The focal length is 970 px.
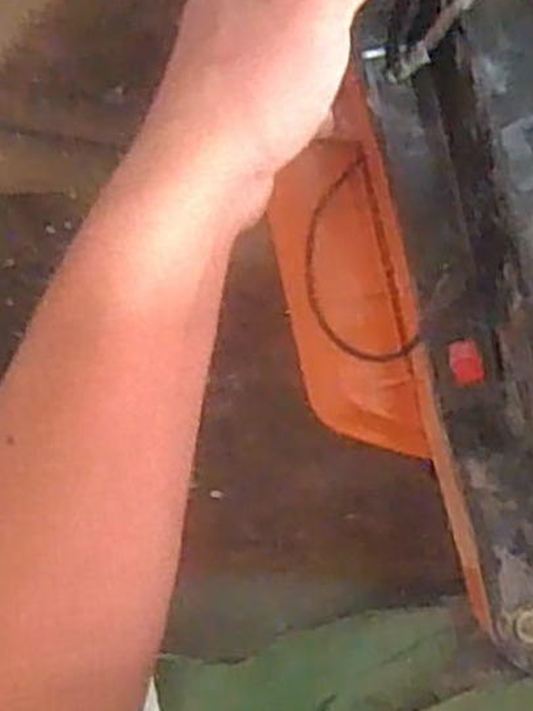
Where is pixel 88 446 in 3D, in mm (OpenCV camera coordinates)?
(-55, 28, 296)

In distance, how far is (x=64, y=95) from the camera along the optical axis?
43.3 cm

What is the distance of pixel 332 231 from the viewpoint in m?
0.44

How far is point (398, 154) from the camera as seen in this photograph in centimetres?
37.7

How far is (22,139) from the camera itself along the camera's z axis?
433mm

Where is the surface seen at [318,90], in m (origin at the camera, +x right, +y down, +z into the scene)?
(0.017, -0.087, 0.316)

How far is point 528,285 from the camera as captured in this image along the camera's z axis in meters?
0.34

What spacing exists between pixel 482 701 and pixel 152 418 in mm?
144

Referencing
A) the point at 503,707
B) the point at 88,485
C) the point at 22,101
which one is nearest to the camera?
the point at 88,485

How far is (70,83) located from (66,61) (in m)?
0.01

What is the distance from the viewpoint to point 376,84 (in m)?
0.37

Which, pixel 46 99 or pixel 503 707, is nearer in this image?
pixel 503 707

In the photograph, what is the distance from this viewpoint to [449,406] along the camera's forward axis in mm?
373

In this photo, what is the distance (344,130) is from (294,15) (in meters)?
0.11

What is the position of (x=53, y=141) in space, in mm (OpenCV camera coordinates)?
(-98, -99, 435)

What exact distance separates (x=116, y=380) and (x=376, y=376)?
16.5 centimetres

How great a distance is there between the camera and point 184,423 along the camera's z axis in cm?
32.4

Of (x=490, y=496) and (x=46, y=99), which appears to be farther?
(x=46, y=99)

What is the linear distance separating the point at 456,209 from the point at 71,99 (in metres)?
0.18

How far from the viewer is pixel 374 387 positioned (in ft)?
1.43

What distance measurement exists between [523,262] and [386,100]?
8.6 centimetres

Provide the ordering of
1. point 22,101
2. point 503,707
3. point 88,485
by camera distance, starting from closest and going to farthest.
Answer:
point 88,485
point 503,707
point 22,101

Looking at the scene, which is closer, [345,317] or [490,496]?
[490,496]
